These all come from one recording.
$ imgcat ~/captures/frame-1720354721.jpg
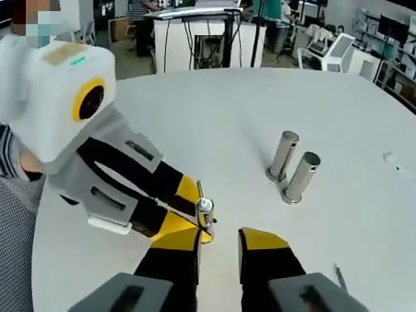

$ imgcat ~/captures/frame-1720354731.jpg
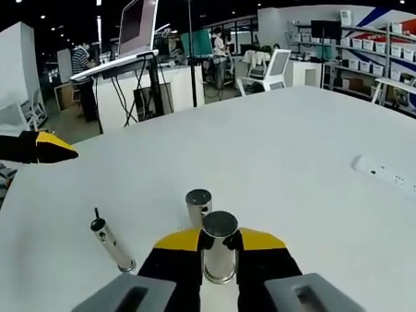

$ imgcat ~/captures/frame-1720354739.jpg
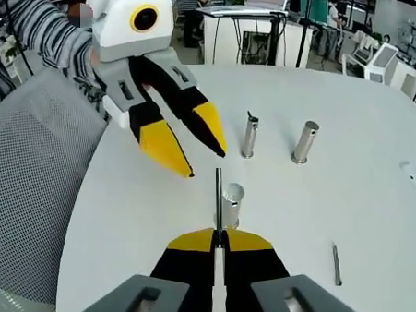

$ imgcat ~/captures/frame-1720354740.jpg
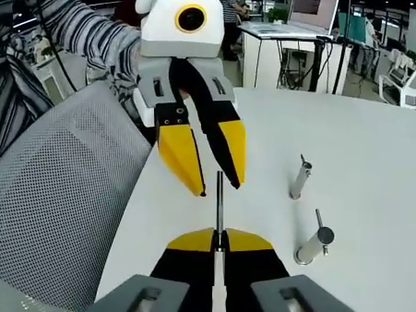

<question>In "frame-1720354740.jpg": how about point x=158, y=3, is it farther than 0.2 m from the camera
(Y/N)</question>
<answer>N</answer>
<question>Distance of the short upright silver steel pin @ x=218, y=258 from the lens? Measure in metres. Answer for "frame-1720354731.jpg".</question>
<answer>0.114 m</answer>
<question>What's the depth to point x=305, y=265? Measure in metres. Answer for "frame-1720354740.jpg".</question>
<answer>0.184 m</answer>
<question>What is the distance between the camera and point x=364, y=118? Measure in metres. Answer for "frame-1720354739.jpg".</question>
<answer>0.361 m</answer>
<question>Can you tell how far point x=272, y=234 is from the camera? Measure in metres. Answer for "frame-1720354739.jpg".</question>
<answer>0.195 m</answer>
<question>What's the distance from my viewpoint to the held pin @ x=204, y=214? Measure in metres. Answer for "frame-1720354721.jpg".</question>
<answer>0.134 m</answer>
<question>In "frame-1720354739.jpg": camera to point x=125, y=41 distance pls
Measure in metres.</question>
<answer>0.140 m</answer>
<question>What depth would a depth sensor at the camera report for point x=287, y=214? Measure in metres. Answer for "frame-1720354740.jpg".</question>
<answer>0.240 m</answer>
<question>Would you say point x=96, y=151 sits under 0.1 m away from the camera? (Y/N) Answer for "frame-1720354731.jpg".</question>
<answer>N</answer>
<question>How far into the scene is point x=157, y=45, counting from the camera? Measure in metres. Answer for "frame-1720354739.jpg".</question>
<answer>0.167 m</answer>
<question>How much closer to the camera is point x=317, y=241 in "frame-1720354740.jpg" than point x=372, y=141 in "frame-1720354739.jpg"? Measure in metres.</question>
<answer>0.153 m</answer>
